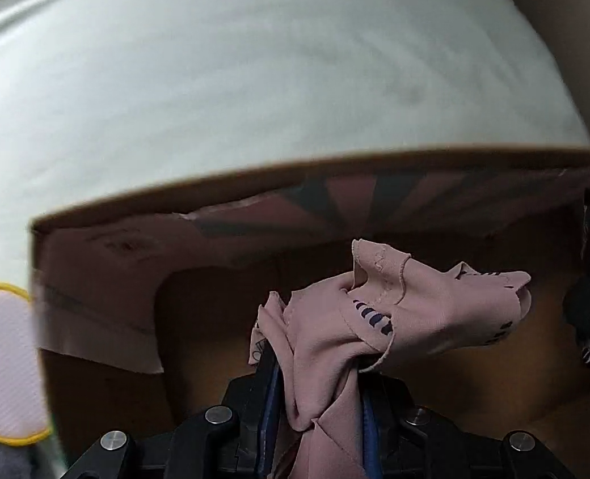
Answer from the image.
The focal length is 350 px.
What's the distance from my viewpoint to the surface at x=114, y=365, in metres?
0.126 metres
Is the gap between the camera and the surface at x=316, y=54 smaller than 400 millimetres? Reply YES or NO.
YES
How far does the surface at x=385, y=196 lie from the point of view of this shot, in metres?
0.118 metres
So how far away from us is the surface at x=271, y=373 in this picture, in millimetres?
91 millimetres
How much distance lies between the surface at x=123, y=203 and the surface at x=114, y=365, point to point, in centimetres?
7.6 centimetres
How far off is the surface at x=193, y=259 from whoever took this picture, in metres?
0.148 metres
